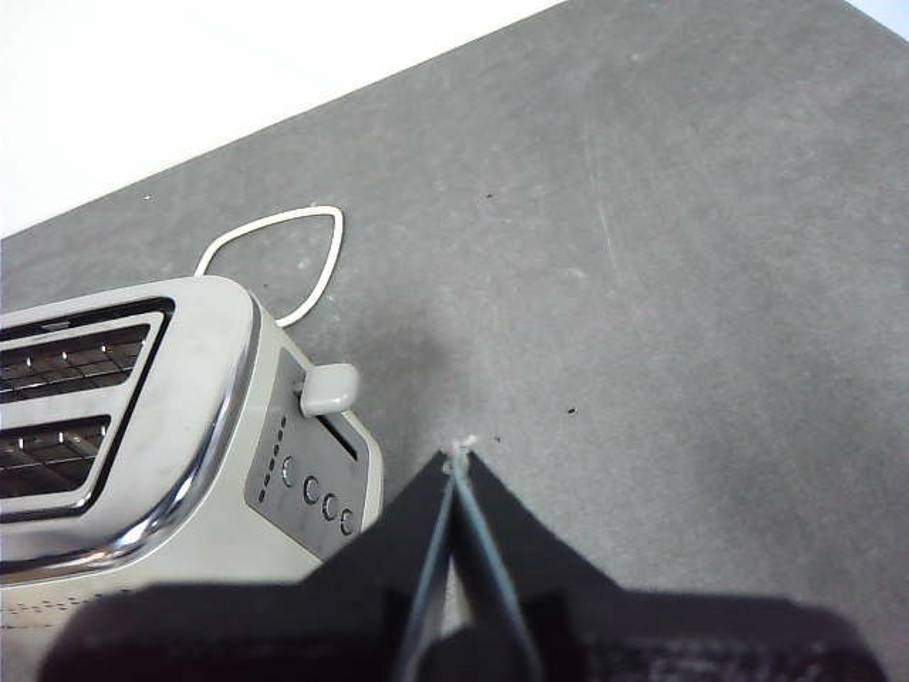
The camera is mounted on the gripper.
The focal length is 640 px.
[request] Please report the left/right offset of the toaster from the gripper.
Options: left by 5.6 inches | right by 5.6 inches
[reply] left by 5.6 inches
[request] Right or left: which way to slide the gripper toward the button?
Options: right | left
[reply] left
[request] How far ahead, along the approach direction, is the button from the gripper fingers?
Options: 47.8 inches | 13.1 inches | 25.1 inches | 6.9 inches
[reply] 6.9 inches
